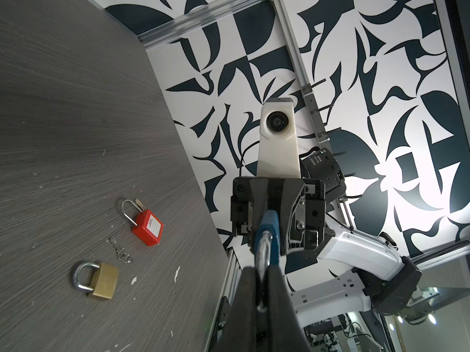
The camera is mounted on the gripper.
### Approaching the shackle seen at (264, 251) to sweep it over to the brass padlock seen at (103, 280): come at it from the right or left, in camera terms?
Right.

### Does the brass padlock seen at (103, 280) fall short of being as close to the camera as the shackle seen at (264, 251)?
Yes.

### In standard pixel coordinates, does the shackle seen at (264, 251) have a smaller x-coordinate than the loose key seen at (120, 252)?
No.

### Does the brass padlock seen at (103, 280) fail to be farther from the camera than the shackle seen at (264, 251)?
No.

